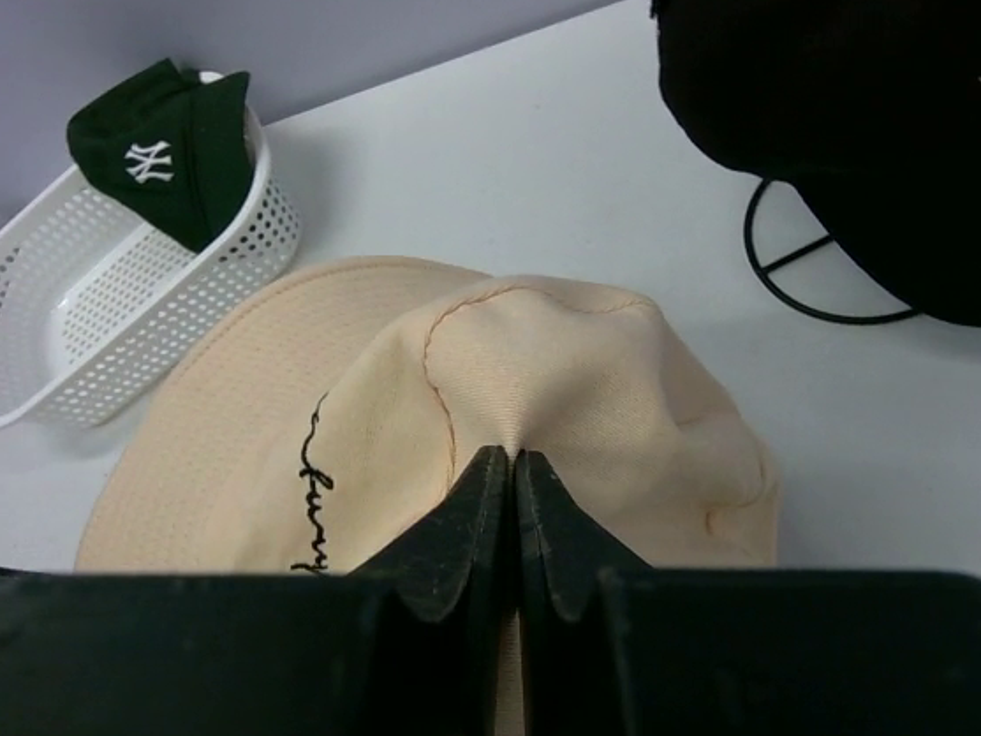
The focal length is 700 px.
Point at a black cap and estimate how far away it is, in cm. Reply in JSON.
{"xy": [897, 81], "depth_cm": 24.6}
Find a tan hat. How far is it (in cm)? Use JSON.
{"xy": [326, 416], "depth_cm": 18.2}
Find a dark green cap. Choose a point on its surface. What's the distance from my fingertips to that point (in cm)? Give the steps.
Where the fingertips would meet: at (499, 453), depth ≈ 14.9 cm
Dark green cap: at (157, 143), depth ≈ 57.9 cm
Ahead = object depth − fingertip depth = 57.9 − 14.9 = 43.0 cm
Right of the fingertips ≈ -29.6 cm
Down from the fingertips ≈ -20.6 cm
Total distance = √(ahead² + right² + down²) = √(43.0² + (-29.6)² + (-20.6)²) = 56.1 cm
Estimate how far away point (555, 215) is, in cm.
53.5
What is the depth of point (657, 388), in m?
0.160
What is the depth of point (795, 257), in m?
0.446
